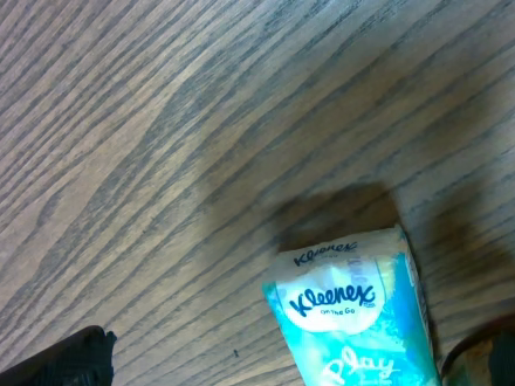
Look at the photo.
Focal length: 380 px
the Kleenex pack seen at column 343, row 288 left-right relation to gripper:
right
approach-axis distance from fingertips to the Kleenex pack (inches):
1.3
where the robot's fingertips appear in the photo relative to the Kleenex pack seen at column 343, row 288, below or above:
below
